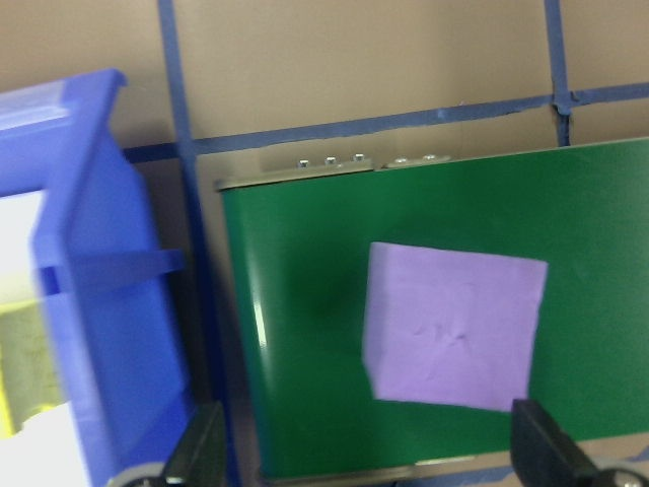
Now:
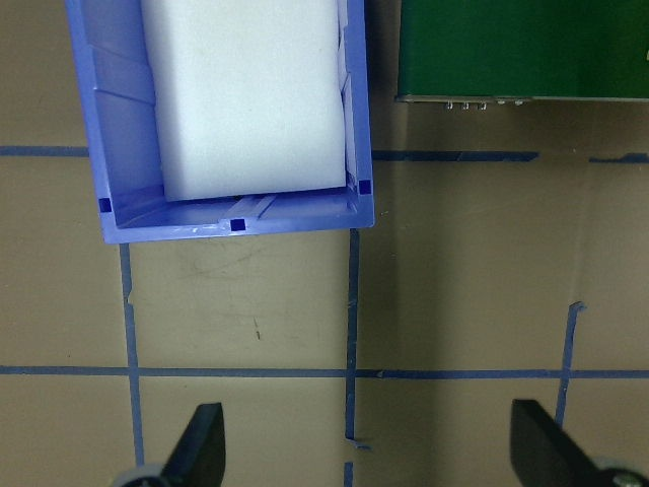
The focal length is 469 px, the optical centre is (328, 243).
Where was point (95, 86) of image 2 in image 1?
out of view
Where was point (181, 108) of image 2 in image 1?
out of view
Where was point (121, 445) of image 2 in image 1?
out of view
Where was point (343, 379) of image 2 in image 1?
out of view
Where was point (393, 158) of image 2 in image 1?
out of view
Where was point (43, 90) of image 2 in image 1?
out of view
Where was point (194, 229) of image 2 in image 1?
out of view
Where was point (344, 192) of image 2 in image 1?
out of view
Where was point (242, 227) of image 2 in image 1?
out of view
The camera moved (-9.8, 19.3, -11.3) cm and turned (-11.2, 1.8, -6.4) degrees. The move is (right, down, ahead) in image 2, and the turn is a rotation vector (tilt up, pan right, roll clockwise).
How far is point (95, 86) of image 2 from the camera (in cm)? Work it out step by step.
Match in image 1: out of view, so can't triangulate
Depth ≈ 33.3 cm
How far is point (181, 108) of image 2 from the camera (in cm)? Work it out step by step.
Match in image 1: out of view, so can't triangulate
Depth ≈ 43.4 cm
